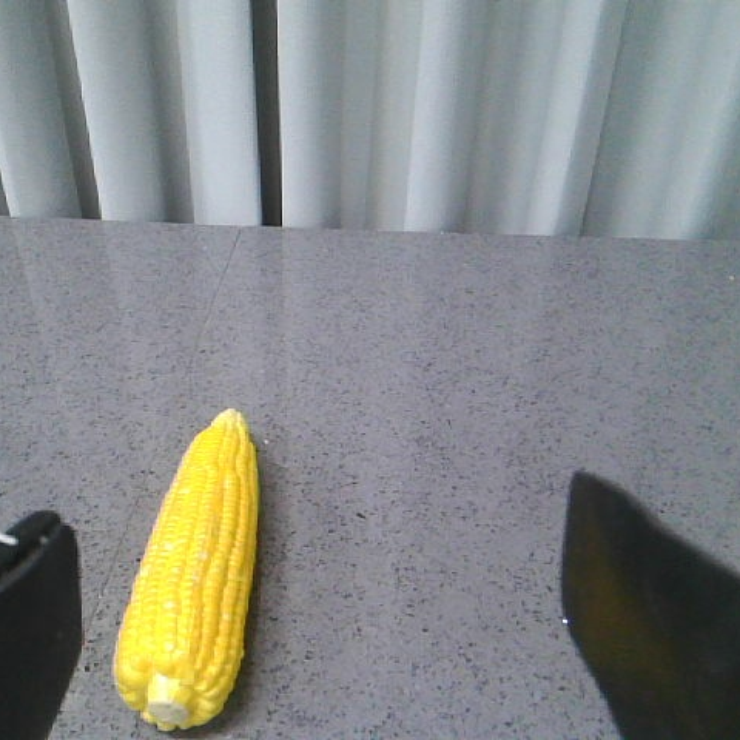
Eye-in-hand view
<question>Estimate the vertical offset, in the end effector's frame, from the end-effector axis to the corn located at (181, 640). [mm] Roughly is fine.</question>
<answer>In gripper coordinates, the vertical delta from the gripper's pointing axis to the corn is 135 mm down.</answer>
<question>lateral offset of the corn from the end effector's fingertips. [mm] Roughly is fine.</question>
<answer>The lateral offset of the corn from the gripper fingertips is 54 mm to the left.</answer>
<question>The corn: how far in front of the fingers, along the direction the hand points in mm? Roughly is fine.</question>
<answer>Depth-wise, along the approach, the corn lies in front of the fingers by 137 mm.</answer>
